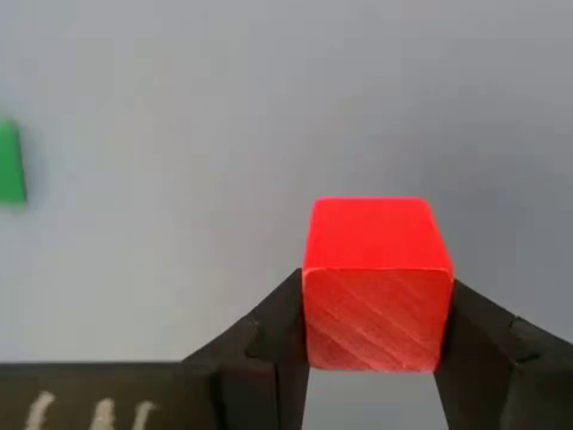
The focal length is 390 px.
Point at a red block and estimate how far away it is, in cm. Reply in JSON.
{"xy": [376, 262], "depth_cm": 7.8}
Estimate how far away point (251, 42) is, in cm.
13.4
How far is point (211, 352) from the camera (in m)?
0.06
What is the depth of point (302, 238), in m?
0.15
